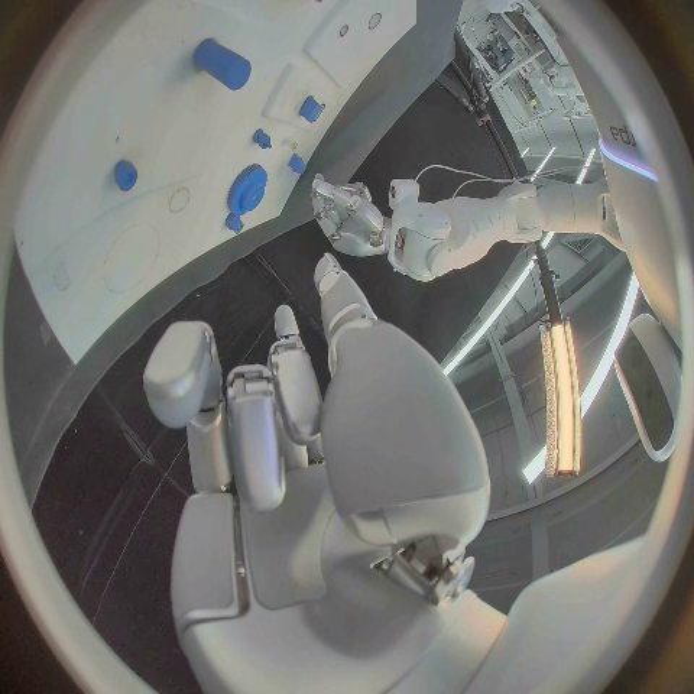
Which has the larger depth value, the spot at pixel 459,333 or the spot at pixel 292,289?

spot at pixel 459,333

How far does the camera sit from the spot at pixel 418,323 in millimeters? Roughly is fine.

1138

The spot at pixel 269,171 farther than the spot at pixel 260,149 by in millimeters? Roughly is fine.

50

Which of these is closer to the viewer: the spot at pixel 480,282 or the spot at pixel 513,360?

spot at pixel 480,282

